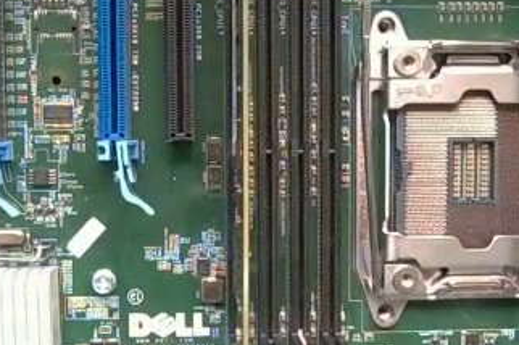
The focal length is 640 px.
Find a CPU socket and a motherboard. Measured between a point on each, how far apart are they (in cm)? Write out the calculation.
CPU socket: pixel (477, 121), depth ≈ 20.7 cm
Motherboard: pixel (129, 124), depth ≈ 20.4 cm
Difference across the image ≈ 11.3 cm
Depth difference = 20.7 - 20.4 = 0.3 cm
Total distance = √(difference across the image² + depth difference²) = √(11.3² + 0.3²) = 11.3 cm
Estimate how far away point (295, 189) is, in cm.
20.7
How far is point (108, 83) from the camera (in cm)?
19.8
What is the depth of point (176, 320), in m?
0.211
